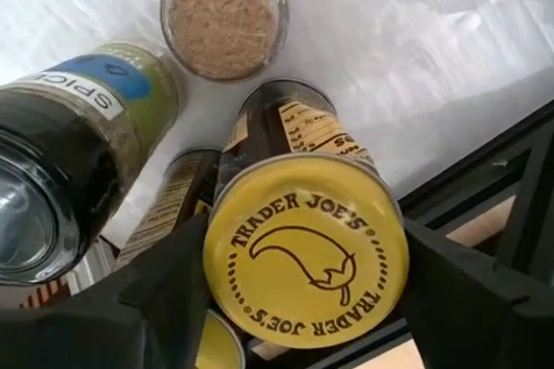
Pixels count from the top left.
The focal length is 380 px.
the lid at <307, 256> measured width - 1.8 inches
